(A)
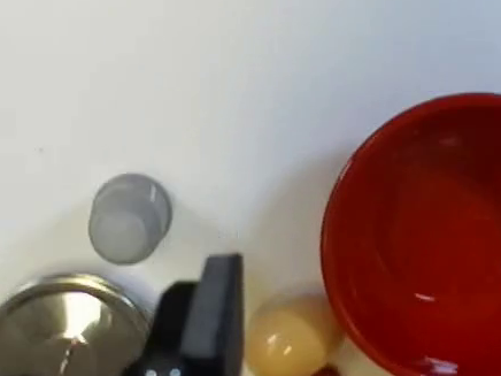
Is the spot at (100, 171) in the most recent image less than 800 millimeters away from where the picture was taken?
yes
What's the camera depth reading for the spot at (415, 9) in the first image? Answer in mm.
Its depth is about 489 millimeters.
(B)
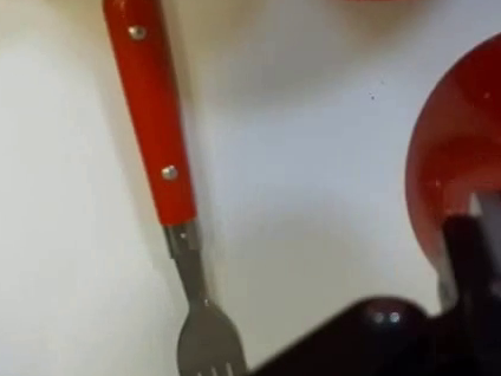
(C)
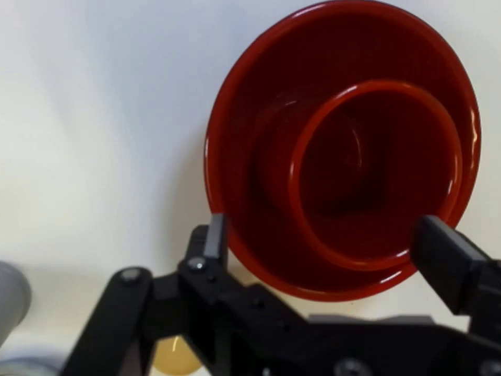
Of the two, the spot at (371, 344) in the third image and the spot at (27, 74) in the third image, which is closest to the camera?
Pretty sure it's the spot at (371, 344) in the third image.
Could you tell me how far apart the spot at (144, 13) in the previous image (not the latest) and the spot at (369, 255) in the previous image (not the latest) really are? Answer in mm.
129 millimeters or so.
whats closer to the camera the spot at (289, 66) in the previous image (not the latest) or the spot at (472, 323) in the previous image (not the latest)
The spot at (472, 323) in the previous image (not the latest).
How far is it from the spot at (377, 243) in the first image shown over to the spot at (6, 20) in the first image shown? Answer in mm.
Straight line: 249 millimeters.
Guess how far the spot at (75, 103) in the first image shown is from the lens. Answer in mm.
497 millimeters or so.
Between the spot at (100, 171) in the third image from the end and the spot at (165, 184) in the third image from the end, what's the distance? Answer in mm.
My estimate is 39 millimeters.
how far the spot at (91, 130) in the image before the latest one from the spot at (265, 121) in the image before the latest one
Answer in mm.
Roughly 61 millimeters in a straight line.
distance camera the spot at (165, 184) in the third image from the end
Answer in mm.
Close to 502 millimeters.
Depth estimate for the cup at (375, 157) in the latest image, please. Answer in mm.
Close to 243 millimeters.
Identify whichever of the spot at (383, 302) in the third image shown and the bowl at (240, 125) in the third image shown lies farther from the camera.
The spot at (383, 302) in the third image shown is further away.
